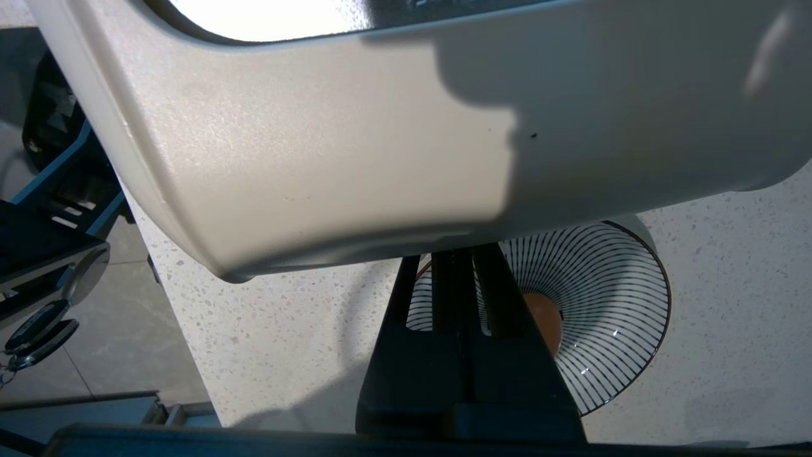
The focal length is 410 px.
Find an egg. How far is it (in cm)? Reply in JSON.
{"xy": [542, 308], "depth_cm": 24.9}
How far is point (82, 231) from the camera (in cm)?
72.5
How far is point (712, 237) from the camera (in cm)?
27.6
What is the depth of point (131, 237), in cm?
131.4
